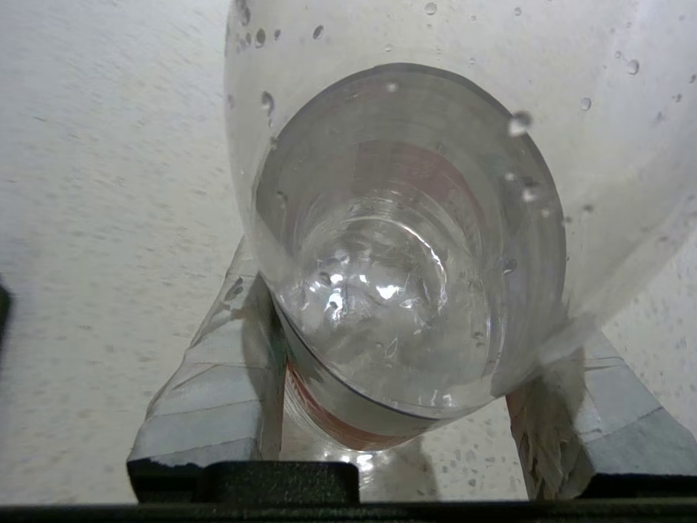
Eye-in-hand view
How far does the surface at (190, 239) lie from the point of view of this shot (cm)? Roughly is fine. 26 centimetres.
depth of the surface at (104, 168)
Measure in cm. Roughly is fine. Roughly 28 centimetres.
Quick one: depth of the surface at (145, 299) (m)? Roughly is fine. The depth is 0.24 metres.
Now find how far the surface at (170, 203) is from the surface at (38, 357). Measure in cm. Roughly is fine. roughly 10 centimetres
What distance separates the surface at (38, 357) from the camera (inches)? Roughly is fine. 9 inches.
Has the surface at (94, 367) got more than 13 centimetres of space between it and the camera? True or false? True
